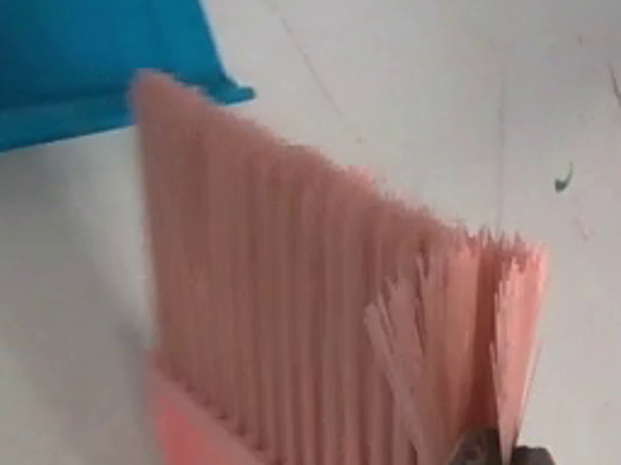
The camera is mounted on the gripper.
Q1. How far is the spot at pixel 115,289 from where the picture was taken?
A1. It's 24.7 cm away.

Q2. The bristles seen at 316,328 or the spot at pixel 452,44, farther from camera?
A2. The spot at pixel 452,44 is further away.

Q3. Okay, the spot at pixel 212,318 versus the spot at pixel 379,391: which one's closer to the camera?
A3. That would be the spot at pixel 379,391.

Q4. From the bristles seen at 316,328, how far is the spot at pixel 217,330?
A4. The distance is about 3.4 cm.

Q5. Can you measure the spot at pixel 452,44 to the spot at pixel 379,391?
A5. Straight line: 17.8 cm.

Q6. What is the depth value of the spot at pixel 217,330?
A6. 20.4 cm, roughly.

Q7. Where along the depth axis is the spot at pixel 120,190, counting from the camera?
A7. The camera is 25.1 cm from the spot at pixel 120,190.

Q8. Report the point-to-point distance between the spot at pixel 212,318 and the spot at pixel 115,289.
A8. roughly 5.0 cm

